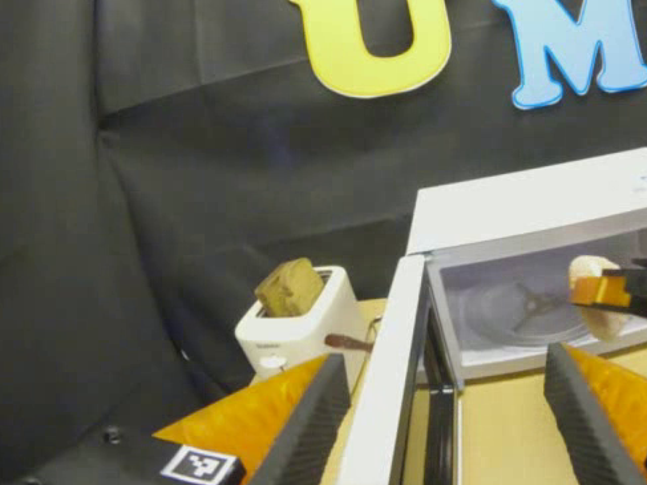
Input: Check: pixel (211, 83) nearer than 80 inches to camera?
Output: Yes
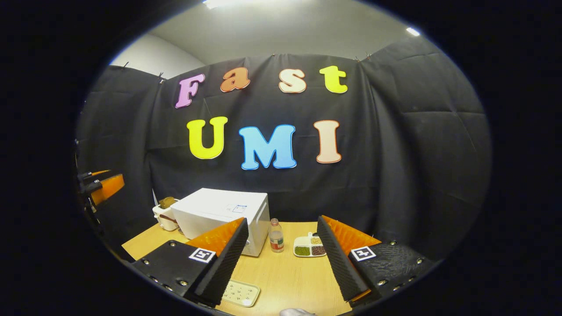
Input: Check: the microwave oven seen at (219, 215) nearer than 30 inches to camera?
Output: Yes
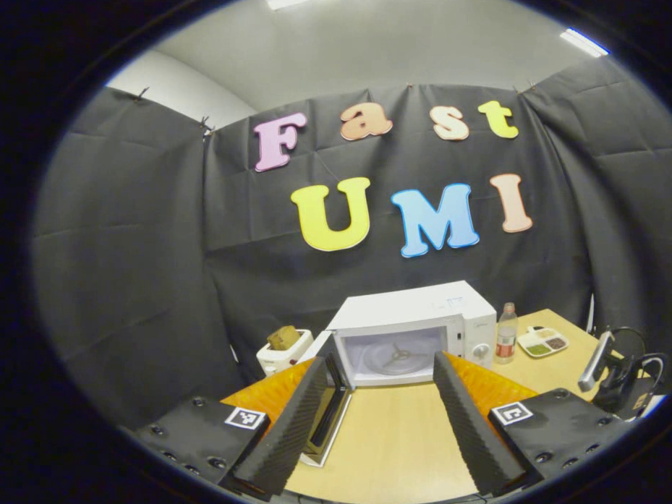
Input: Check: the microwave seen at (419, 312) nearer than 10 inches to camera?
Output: No
